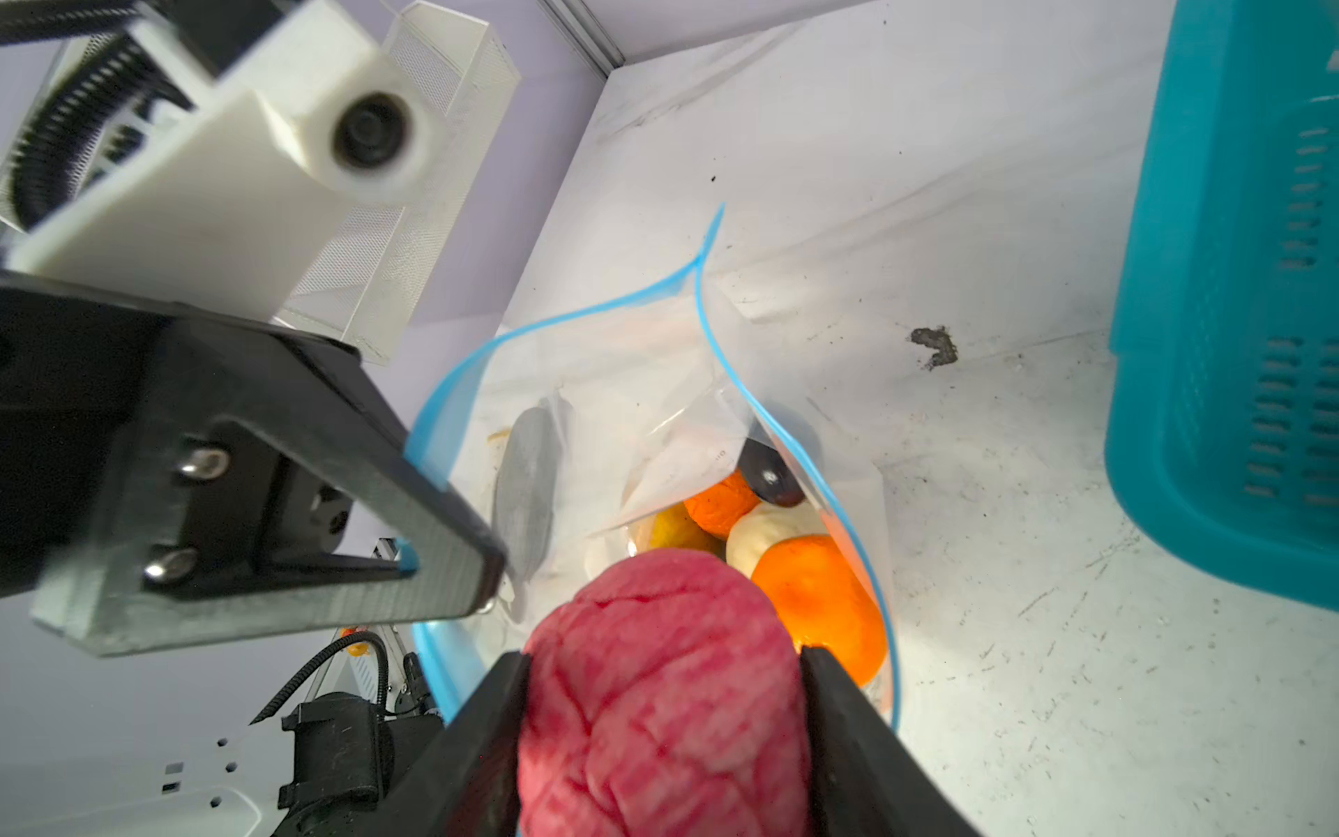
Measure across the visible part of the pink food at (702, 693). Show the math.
Physical size ≈ 4.7 cm
Edge pixels: (528, 693), (803, 693)
Apparent size = 803 - 528 = 275 px
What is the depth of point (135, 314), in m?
0.091
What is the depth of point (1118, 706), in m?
0.207
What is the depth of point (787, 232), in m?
0.392
